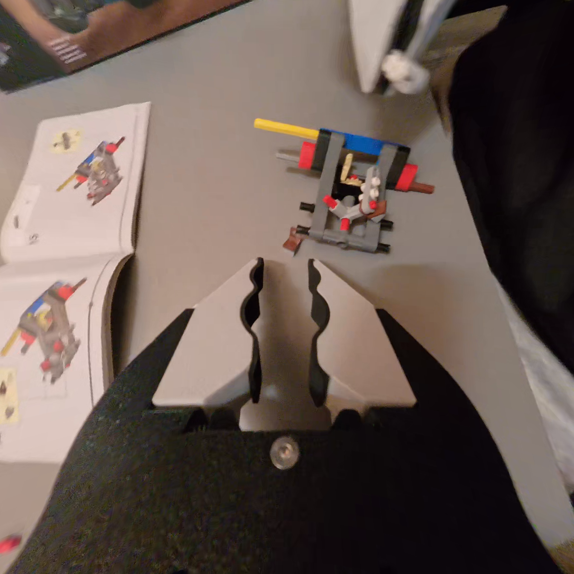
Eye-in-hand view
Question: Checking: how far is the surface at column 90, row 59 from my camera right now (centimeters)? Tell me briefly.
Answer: It's about 21.9cm away.

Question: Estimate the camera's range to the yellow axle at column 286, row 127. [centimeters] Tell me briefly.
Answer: I'd estimate 14.8cm.

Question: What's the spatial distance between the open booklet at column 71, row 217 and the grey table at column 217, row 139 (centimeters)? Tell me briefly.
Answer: That's roughly 12.4cm.

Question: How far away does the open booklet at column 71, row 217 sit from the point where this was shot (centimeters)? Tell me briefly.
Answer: Looks like 18.1cm.

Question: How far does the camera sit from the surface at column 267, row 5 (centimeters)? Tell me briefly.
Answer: Close to 21.5cm.

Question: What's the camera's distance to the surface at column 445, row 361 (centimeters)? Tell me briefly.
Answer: Roughly 13.3cm from the viewpoint.

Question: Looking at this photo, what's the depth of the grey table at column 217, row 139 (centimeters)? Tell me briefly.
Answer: Looks like 18.8cm.

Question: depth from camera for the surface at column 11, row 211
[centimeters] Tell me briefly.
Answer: It's 18.8cm away.

